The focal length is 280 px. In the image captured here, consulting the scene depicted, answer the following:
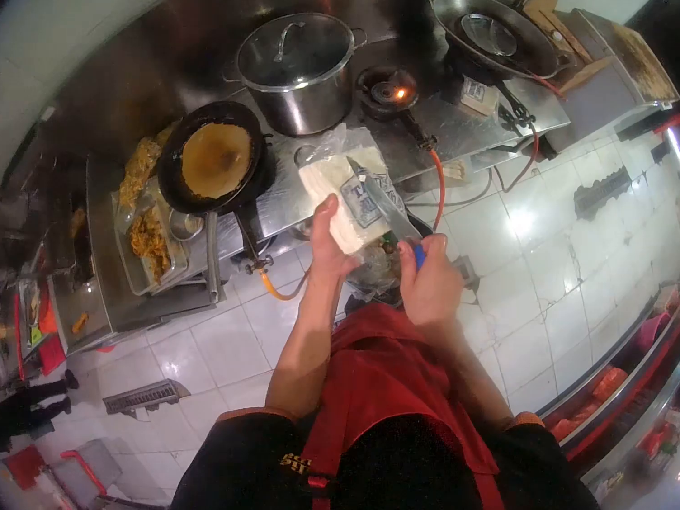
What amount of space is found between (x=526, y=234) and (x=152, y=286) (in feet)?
6.180

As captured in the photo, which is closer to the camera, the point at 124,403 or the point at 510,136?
the point at 510,136

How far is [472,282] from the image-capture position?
142.5 cm

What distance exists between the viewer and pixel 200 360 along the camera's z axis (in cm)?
144.0

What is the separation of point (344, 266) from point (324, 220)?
0.077m

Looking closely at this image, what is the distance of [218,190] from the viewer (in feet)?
2.195

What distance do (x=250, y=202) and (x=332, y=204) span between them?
0.518 m

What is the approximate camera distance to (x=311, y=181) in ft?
1.099

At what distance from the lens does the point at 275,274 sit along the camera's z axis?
4.165ft

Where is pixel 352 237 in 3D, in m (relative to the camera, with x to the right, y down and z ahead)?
(0.015, -0.020, 0.332)

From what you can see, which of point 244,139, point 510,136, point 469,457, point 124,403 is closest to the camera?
point 469,457

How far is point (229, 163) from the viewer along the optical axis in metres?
0.675

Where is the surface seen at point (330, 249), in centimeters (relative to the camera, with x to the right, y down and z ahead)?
(-1.2, -0.8, 35.8)

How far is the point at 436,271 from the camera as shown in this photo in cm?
33.5

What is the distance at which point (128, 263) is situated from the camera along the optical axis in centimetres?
79.7

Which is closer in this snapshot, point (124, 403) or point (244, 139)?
point (244, 139)

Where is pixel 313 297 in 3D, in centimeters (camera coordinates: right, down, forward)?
(-3.7, 5.8, 38.3)

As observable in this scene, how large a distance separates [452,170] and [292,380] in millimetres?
1150

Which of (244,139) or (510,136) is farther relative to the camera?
(510,136)

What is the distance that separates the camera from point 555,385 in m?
1.347

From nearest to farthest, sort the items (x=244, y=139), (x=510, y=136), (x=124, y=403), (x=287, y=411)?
(x=287, y=411), (x=244, y=139), (x=510, y=136), (x=124, y=403)

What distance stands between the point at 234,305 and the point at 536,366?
1.904 metres

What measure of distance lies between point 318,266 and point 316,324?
8.2 centimetres
